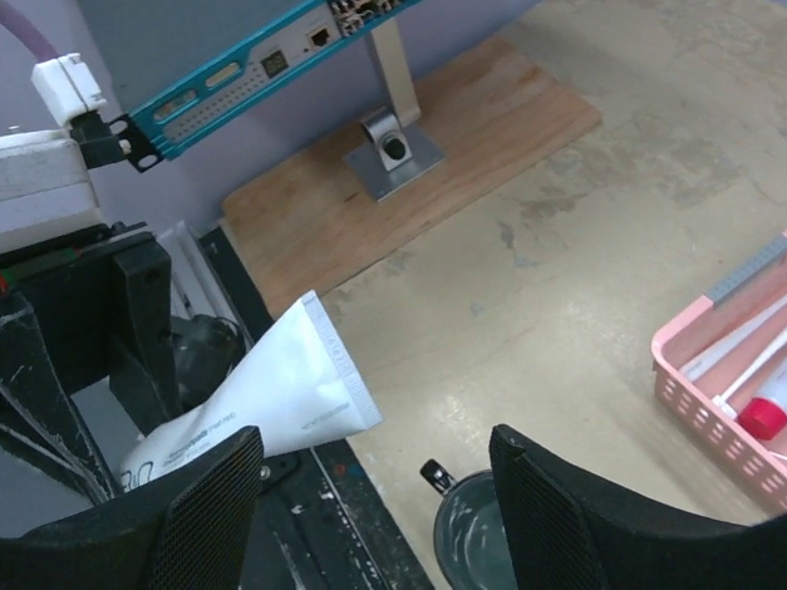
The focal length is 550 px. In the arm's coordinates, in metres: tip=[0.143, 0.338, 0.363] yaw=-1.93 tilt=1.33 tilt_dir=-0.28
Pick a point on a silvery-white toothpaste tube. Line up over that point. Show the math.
Silvery-white toothpaste tube: at (291, 392)
Spot straight below the gripper: (508, 575)
Error right in the image ≈ -0.035 m
Error up in the image ≈ 0.023 m
Image right, in the arm's axes = (cos(yaw), sin(yaw)) = (cos(-1.93), sin(-1.93)) = (-0.352, -0.936)
Image up, in the arm's axes = (-sin(yaw), cos(yaw)) = (0.936, -0.352)
Move = error right × image right + error up × image up = -0.035 × (-0.352, -0.936) + 0.023 × (0.936, -0.352) = (0.034, 0.025) m
Goal = tip + move = (0.143, 0.338) + (0.034, 0.025) = (0.177, 0.363) m
Length of the move = √(0.034² + 0.025²) = 0.042 m
Lined up to begin with (within 0.02 m)? 0.042 ≥ 0.02, so no
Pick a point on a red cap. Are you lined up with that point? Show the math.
Red cap: at (761, 419)
Spot straight below the gripper: (508, 575)
Error right in the image ≈ 0.202 m
Error up in the image ≈ 0.092 m
Image right, in the arm's axes = (cos(yaw), sin(yaw)) = (cos(-1.93), sin(-1.93)) = (-0.352, -0.936)
Image up, in the arm's axes = (-sin(yaw), cos(yaw)) = (0.936, -0.352)
Move = error right × image right + error up × image up = 0.202 × (-0.352, -0.936) + 0.092 × (0.936, -0.352) = (0.015, -0.221) m
Goal = tip + move = (0.143, 0.338) + (0.015, -0.221) = (0.158, 0.117) m
Length of the move = √(0.015² + (-0.221)²) = 0.222 m
Lined up (within 0.02 m)? 0.222 ≥ 0.02, so no
